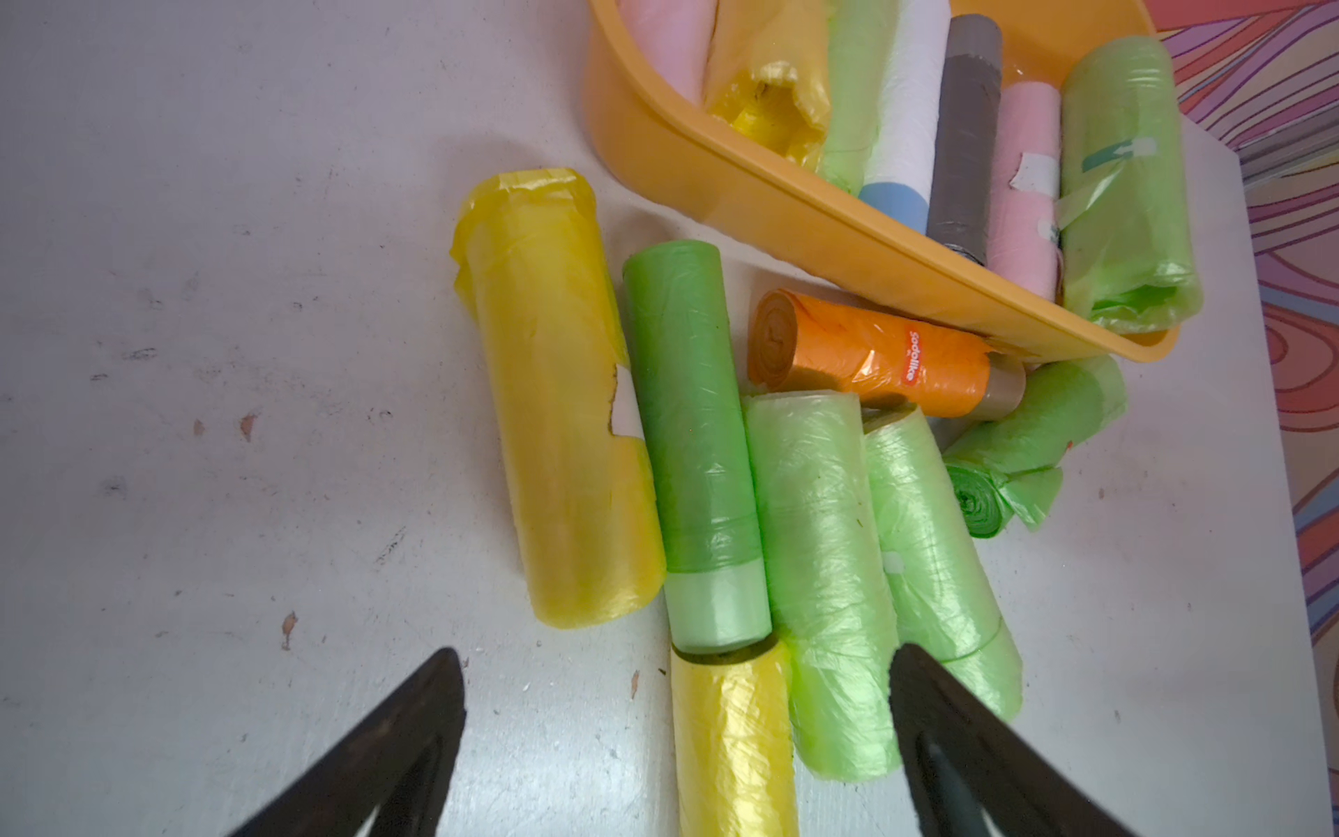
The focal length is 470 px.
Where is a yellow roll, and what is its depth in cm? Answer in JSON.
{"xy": [732, 719], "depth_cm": 16.3}
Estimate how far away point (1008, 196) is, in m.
0.26
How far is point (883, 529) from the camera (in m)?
0.21
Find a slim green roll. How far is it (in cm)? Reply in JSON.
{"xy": [834, 617], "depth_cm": 17.9}
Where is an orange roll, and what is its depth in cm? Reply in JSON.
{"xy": [820, 344], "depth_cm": 19.8}
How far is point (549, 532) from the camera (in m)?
0.15
